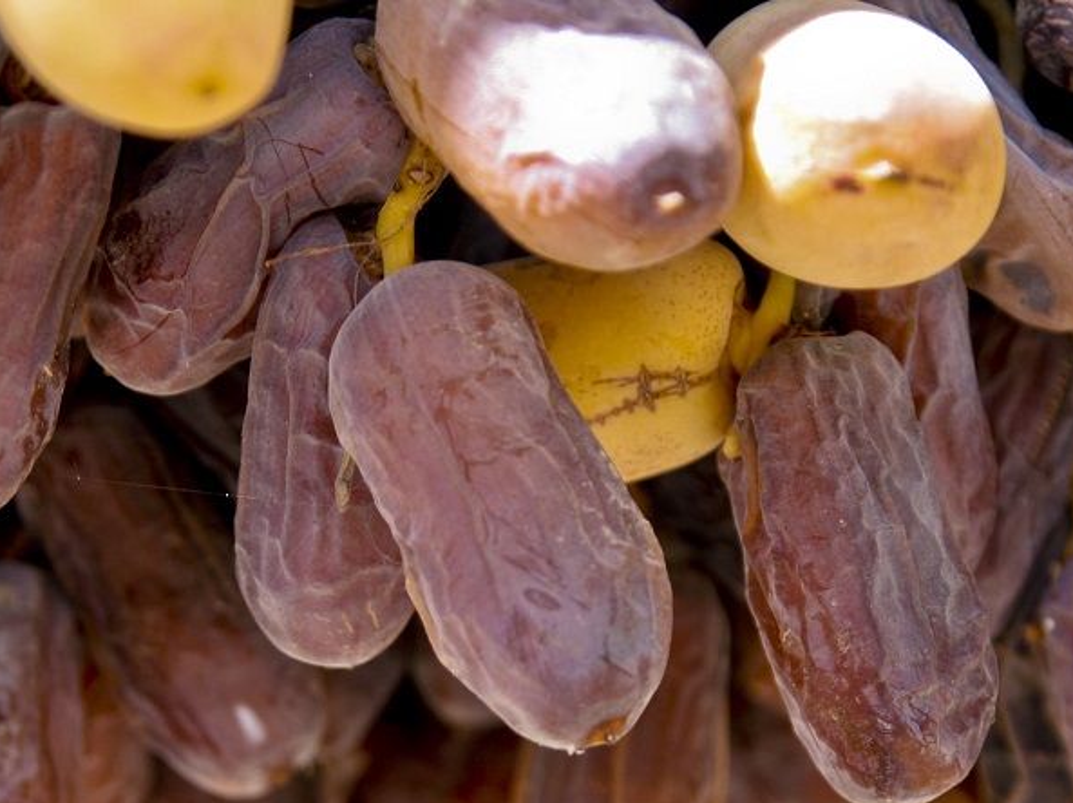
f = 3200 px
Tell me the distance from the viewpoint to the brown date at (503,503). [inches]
From the viewpoint of this photo, the brown date at (503,503) is 9 inches away.
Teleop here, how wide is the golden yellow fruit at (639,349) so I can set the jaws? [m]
Width-wise, the golden yellow fruit at (639,349) comes in at 0.02 metres.
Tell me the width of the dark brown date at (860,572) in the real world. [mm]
From the image, the width of the dark brown date at (860,572) is estimated at 17 millimetres.
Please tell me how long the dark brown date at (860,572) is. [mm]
Tip to tip, the dark brown date at (860,572) measures about 38 millimetres.
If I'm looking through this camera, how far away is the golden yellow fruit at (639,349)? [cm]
The depth of the golden yellow fruit at (639,349) is 26 centimetres.
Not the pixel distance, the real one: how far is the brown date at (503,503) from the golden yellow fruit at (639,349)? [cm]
The segment joining the brown date at (503,503) and the golden yellow fruit at (639,349) has a length of 3 centimetres.
